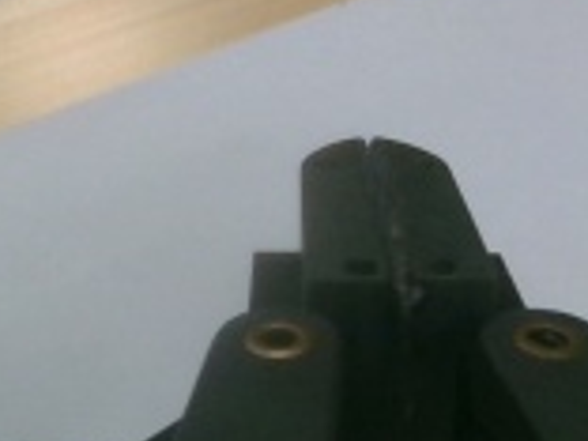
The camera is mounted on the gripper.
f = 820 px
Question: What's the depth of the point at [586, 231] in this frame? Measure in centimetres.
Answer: 23.2cm.

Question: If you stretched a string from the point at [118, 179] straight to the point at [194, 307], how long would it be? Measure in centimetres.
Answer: 5.0cm.

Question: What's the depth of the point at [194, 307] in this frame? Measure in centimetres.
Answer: 20.9cm.

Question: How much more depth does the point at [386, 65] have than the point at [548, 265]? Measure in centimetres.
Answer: 5.2cm.

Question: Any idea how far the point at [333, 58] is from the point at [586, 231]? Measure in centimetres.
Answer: 10.1cm.

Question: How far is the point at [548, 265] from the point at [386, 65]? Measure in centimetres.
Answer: 9.1cm.

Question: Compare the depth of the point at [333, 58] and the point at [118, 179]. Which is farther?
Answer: The point at [333, 58].

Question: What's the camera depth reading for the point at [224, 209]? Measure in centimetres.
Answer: 23.0cm.

